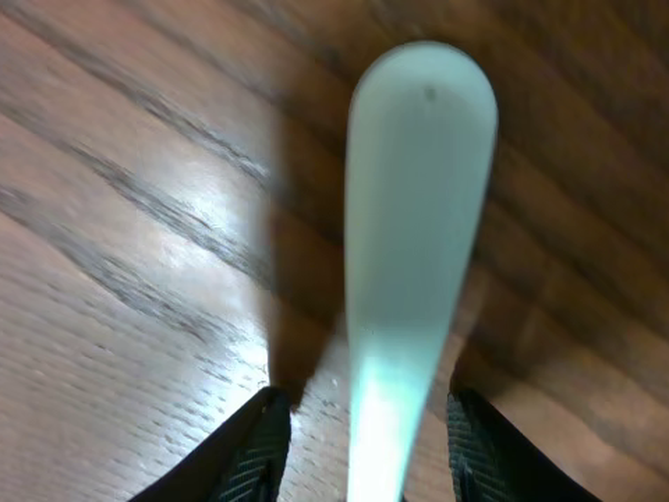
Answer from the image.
The camera sees the spot at pixel 70,85 at a depth of 2.9 inches.
The distance from the spot at pixel 530,269 to the spot at pixel 209,403 is 2.9 inches.
The z-distance from the camera to the spot at pixel 209,403 is 4.0 inches.
The image puts the spot at pixel 530,269 at a depth of 3.3 inches.
Relative to the camera, the spot at pixel 572,469 sits at a depth of 4.1 inches.
